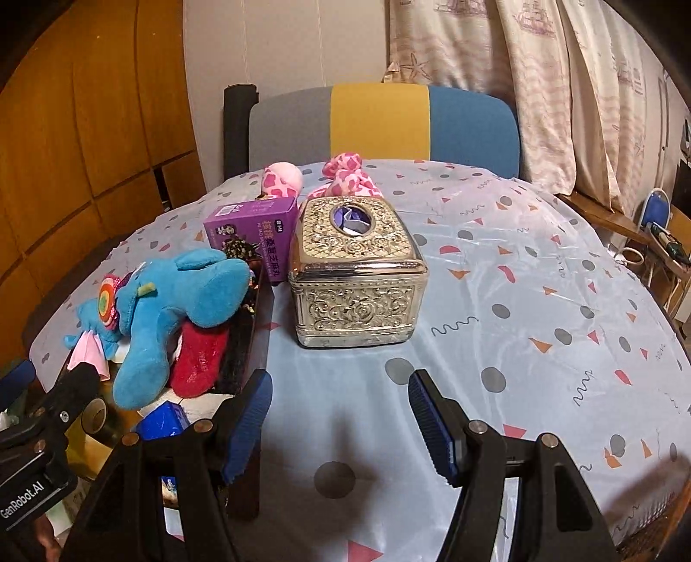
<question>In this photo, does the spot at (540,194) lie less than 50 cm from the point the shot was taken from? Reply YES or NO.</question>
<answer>NO</answer>
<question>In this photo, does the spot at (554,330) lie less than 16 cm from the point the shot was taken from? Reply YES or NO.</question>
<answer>NO</answer>
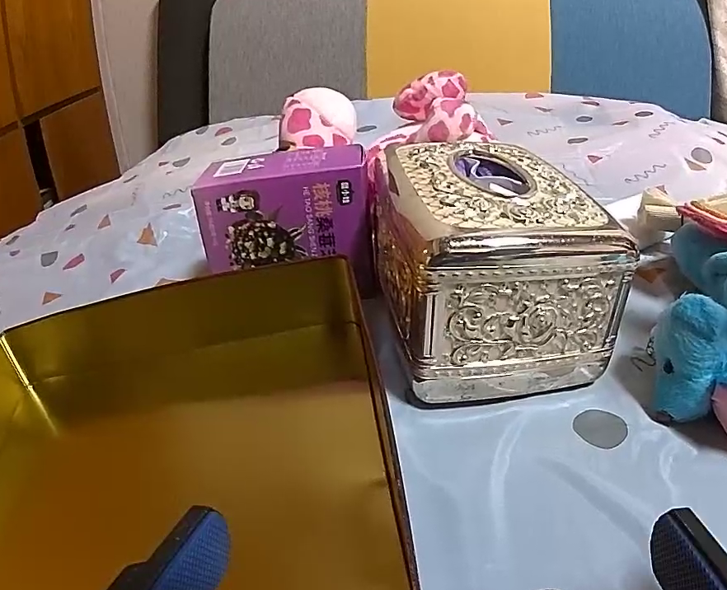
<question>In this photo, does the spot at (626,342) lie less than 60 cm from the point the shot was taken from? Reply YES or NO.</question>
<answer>YES</answer>
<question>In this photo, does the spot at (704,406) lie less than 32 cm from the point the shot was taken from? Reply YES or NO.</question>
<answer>YES</answer>
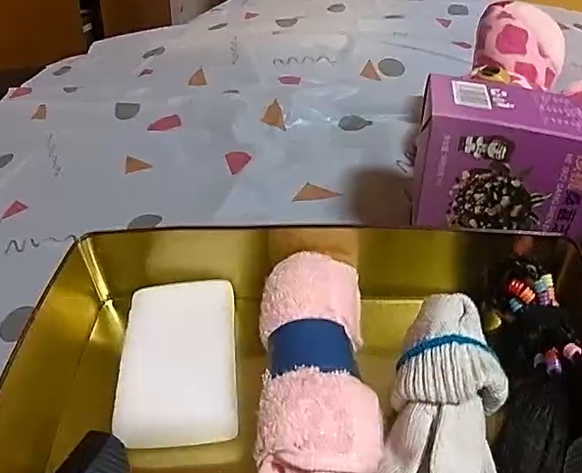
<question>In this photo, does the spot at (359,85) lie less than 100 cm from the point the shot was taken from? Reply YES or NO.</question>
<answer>YES</answer>
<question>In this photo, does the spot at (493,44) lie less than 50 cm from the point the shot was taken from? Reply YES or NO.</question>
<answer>YES</answer>
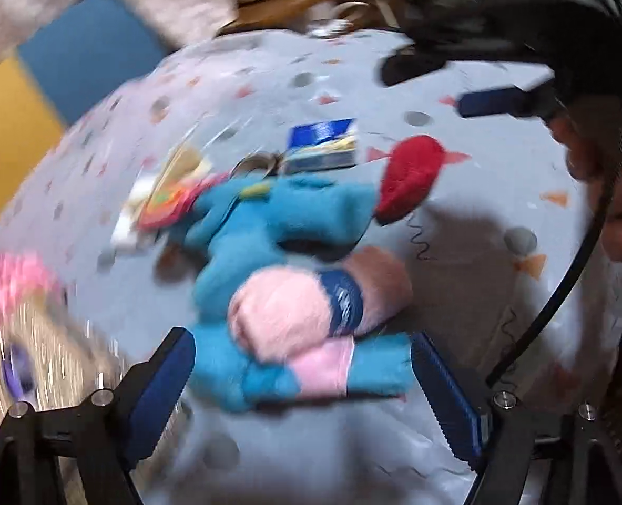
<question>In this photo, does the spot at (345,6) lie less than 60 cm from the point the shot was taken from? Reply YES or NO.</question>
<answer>NO</answer>
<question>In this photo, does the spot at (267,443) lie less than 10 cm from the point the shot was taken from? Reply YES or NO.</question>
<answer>NO</answer>
